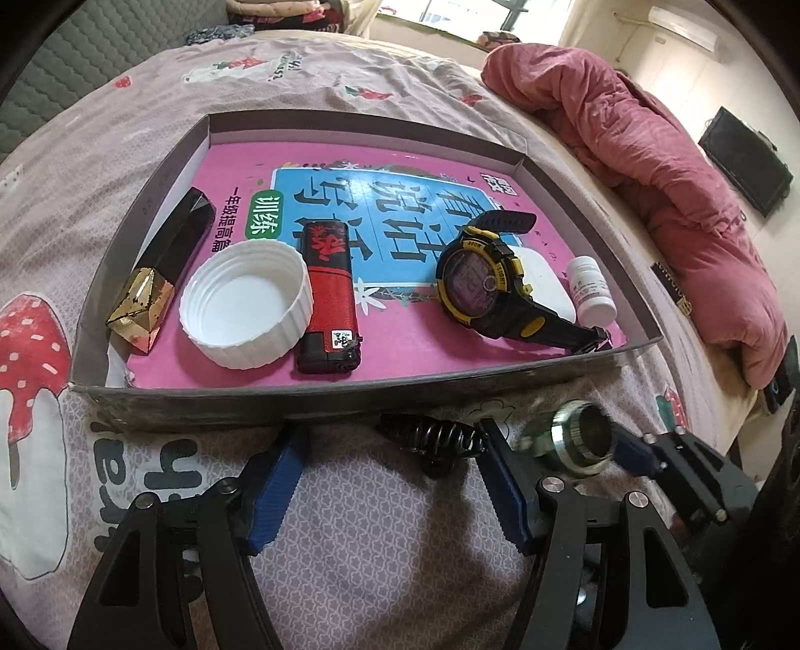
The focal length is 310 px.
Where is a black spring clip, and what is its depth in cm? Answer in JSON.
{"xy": [430, 440], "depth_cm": 10.6}
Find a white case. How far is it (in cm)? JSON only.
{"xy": [543, 280], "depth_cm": 15.1}
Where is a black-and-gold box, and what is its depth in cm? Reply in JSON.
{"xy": [159, 270], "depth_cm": 9.3}
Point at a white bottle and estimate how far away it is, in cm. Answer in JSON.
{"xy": [593, 290], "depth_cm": 16.1}
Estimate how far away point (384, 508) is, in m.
0.103
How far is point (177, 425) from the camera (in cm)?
8.4
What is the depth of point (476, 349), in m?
0.140
